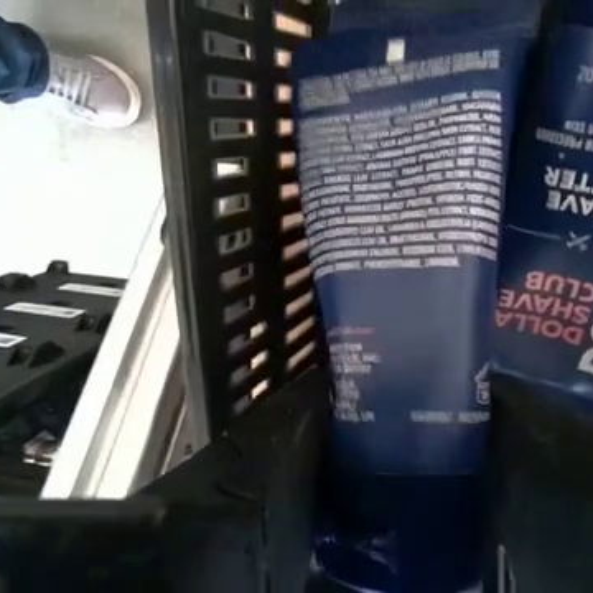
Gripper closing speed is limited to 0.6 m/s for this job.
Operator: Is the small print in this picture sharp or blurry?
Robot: Blurry
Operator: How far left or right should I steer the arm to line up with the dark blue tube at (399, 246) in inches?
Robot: 0.1in left
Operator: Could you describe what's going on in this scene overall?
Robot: The camera looks closely at dark blue tubes with printed labels, standing beside the slotted black wall of a crate or basket. Dark gripper parts fill the lower edge of the view. To the left there is a pale floor, a light metallic rail, another black object with pale labels, and a person's shoe.
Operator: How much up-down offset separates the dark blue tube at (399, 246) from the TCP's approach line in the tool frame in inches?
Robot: 1.3in up
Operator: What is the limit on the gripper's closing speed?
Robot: The gripper's closing speed is limited to 0.6 m/s.
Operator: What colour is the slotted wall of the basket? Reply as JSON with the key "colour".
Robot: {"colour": "black"}
